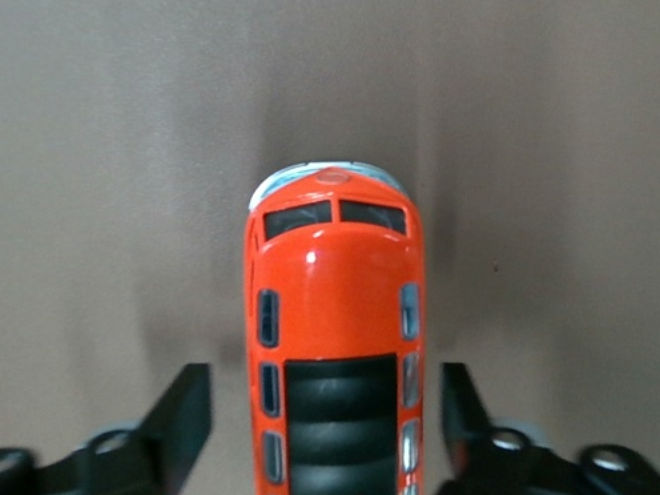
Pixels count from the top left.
Input: Give the pixel coordinates of the bus.
Output: (334,304)
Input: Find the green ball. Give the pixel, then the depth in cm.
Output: not found
